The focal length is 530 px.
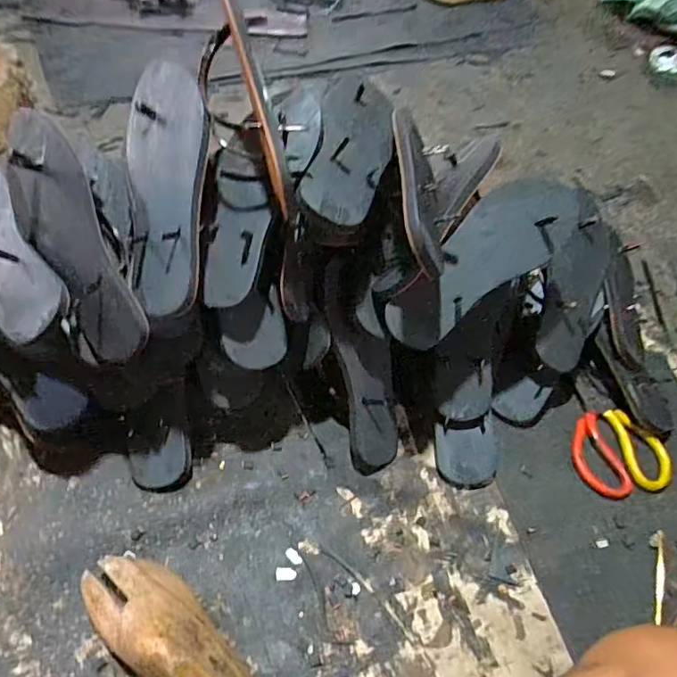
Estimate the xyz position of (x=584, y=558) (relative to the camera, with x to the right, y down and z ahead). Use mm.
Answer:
(277, 252, 572)

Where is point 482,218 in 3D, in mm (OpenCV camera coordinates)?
(152, -123, 580)

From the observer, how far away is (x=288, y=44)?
1.324 m

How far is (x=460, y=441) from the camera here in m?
0.632

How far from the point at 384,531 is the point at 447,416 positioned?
0.507 ft

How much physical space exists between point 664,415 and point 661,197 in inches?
21.27

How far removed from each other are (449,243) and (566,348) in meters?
0.235

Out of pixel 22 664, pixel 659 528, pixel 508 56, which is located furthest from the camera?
pixel 508 56

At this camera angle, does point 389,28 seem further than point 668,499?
Yes

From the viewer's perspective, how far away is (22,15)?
4.334 feet

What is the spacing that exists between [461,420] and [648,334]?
1.122 ft

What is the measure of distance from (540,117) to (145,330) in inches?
39.30

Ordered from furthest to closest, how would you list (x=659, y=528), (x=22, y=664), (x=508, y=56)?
(x=508, y=56)
(x=659, y=528)
(x=22, y=664)

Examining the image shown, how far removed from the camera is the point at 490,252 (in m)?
0.584

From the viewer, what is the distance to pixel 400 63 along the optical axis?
1.277 m

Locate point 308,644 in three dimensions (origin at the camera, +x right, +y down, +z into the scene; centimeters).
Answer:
(-3.1, 31.2, 50.2)

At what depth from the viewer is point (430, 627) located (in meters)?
0.524

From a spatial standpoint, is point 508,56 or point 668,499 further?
point 508,56

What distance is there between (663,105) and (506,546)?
1.178 metres

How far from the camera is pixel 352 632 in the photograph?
20.20 inches

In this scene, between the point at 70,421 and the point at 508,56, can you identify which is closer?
the point at 70,421

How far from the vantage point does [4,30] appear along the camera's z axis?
1.275 m

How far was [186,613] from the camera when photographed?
1.569 ft
